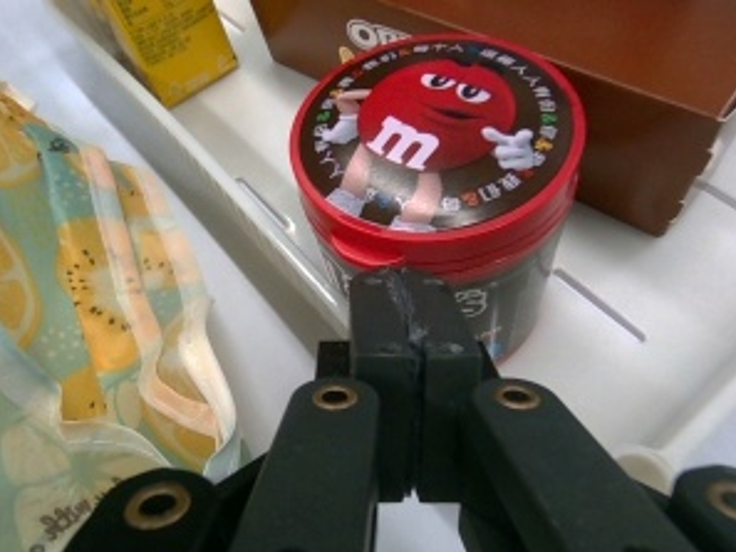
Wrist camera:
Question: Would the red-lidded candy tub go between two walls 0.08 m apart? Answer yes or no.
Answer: Yes

